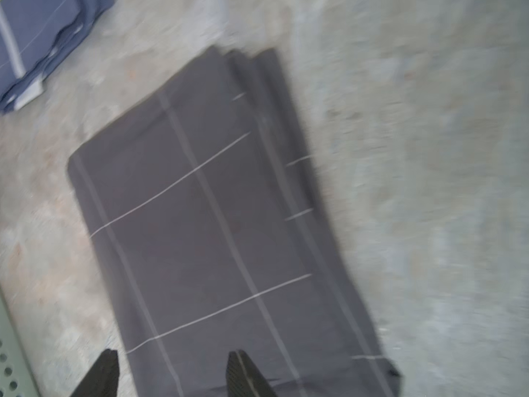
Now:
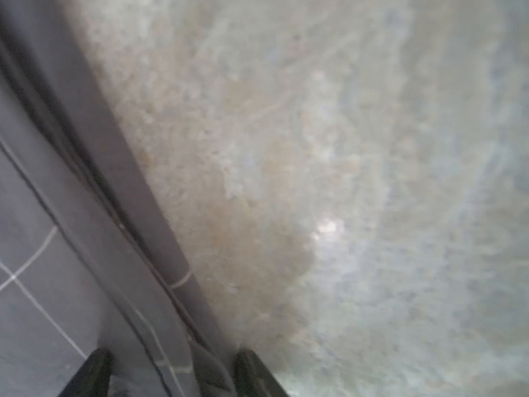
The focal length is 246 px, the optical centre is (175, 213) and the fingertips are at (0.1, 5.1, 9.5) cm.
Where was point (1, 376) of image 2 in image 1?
[213, 358]
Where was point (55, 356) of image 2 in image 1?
[264, 351]
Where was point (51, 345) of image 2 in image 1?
[265, 342]
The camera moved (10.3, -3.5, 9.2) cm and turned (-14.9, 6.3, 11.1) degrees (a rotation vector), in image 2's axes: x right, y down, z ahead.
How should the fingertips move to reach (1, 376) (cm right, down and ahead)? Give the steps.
Same point in image 1: (213, 358)
Lens distortion: small
Corrected for the turn = (213, 358) rotated by (14.9, -6.3, -11.1) degrees = (201, 275)
Disparity in x = 201 - 1 = 200 px
Pixels from centre = 201 - 175 = 26 px
Depth = (focal length · move right - pixels from centre · move ahead) / disparity = (246 · 10.3 - 26 · 9.2) / 200 = (2533.8 - 239.2) / 200 = 2294.6 / 200 = 11.5 cm
Right of the camera ≈ -8.2 cm
Down from the camera ≈ 7.2 cm
From the fingertips = (right, down, depth) - fingertips = (-8.2, 7.2, 11.5) - (0.1, 5.1, 9.5) = (-8.3, 2.1, 2.0) cm
Would the fingertips close on that exact spot? no
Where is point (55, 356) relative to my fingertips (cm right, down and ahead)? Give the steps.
Same point in image 1: (264, 351)
Lens distortion: small
Corrected for the turn = (264, 351) rotated by (14.9, -6.3, -11.1) degrees = (244, 259)
Disparity in x = 244 - 55 = 189 px
Pixels from centre = 244 - 175 = 69 px
Depth = (focal length · move right - pixels from centre · move ahead) / disparity = (246 · 10.3 - 69 · 9.2) / 189 = (2533.8 - 634.8) / 189 = 1899 / 189 = 10.0 cm
Right of the camera ≈ -4.9 cm
Down from the camera ≈ 5.4 cm
From the fingertips = (right, down, depth) - fingertips = (-4.9, 5.4, 10.0) - (0.1, 5.1, 9.5) = (-5.0, 0.3, 0.5) cm
Would the fingertips close on that exact spot? maybe
